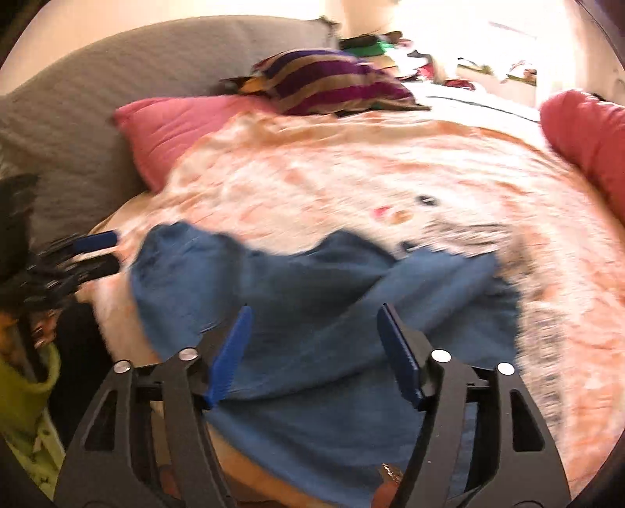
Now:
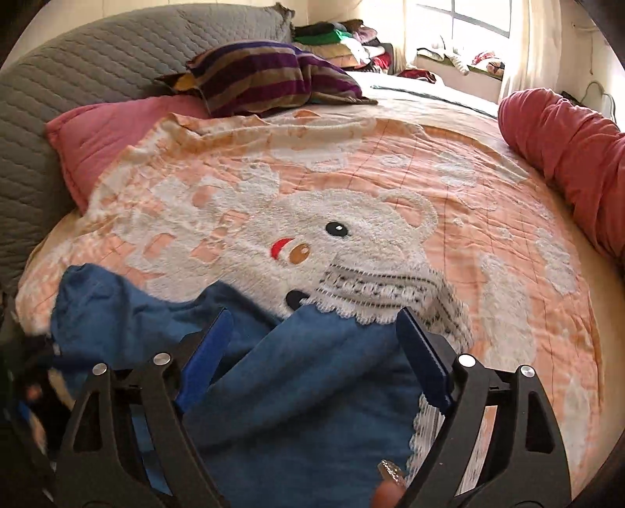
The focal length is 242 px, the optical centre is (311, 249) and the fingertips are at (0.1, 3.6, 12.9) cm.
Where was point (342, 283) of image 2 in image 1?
[447, 232]
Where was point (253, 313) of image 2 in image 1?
[377, 253]
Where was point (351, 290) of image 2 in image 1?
[454, 237]
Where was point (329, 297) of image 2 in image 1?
[437, 241]
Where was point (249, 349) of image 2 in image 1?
[374, 281]
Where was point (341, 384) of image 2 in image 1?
[450, 312]
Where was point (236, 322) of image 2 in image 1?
[364, 258]
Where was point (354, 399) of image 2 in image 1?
[470, 319]
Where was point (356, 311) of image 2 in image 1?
[460, 250]
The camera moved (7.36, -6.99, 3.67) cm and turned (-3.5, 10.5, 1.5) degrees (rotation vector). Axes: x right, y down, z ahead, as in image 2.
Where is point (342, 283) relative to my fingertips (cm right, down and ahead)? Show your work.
Match in image 1: (447, 232)
Lens distortion: significant, but it mostly cancels in the depth
Without the rotation = (447, 232) rotated by (3.5, -10.5, -1.5) degrees = (394, 216)
Shift in y = 216 - 283 = -67 px
Pixels from centre = 216 - 249 = -33 px
Depth = (focal length * move down - pixels from centre * move ahead) / shift = (242 * (-6.99) - (-33) * 3.67) / (-67) = (-1691.58 - (-121.11)) / (-67) = -1570.47 / (-67) = 23.4 cm
Right of the camera = (x - centre x) * depth / focal length = (342 - 311) * 23.4 / 242 = 3.0 cm
Down from the camera = (y - centre y) * depth / focal length = (283 - 249) * 23.4 / 242 = 3.3 cm
Offset = (right, down, depth) - fingertips = (3.0, 3.3, 23.4) - (0.1, 3.6, 12.9) = (2.9, -0.3, 10.5) cm
Between the fingers? no
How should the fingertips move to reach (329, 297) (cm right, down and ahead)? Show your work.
Match in image 1: (437, 241)
Lens distortion: significant, but it mostly cancels in the depth
Without the rotation = (437, 241) rotated by (3.5, -10.5, -1.5) degrees = (385, 225)
Shift in y = 225 - 297 = -72 px
Pixels from centre = 225 - 249 = -24 px
Depth = (focal length * move down - pixels from centre * move ahead) / shift = (242 * (-6.99) - (-24) * 3.67) / (-72) = (-1691.58 - (-88.08)) / (-72) = -1603.5 / (-72) = 22.3 cm
Right of the camera = (x - centre x) * depth / focal length = (329 - 311) * 22.3 / 242 = 1.7 cm
Down from the camera = (y - centre y) * depth / focal length = (297 - 249) * 22.3 / 242 = 4.4 cm
Offset = (right, down, depth) - fingertips = (1.7, 4.4, 22.3) - (0.1, 3.6, 12.9) = (1.6, 0.8, 9.4) cm
Between the fingers? no
